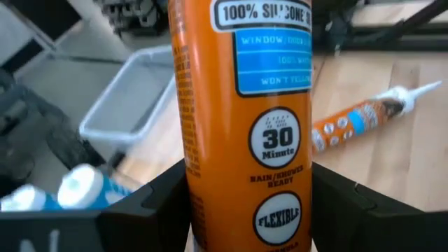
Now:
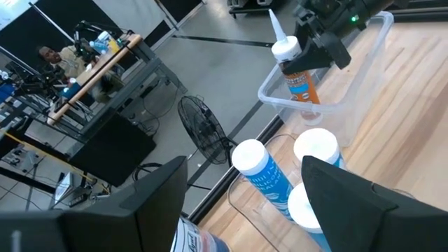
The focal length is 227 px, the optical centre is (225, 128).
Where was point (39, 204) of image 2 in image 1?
out of view
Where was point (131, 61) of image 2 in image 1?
out of view
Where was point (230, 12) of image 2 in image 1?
[115, 31]
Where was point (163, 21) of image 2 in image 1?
[32, 40]
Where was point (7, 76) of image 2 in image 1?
out of view
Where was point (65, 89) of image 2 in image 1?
out of view
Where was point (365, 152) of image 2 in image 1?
hidden
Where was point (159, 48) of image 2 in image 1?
[32, 71]
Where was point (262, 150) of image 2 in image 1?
[35, 198]
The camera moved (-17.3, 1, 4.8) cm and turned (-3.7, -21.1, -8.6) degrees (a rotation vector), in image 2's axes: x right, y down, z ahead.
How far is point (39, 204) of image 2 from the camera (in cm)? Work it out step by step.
Same point in image 1: out of view, so can't triangulate
Estimated depth ≈ 281.3 cm
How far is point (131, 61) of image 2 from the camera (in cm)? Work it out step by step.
Same point in image 1: out of view, so can't triangulate
Estimated depth ≈ 291.0 cm
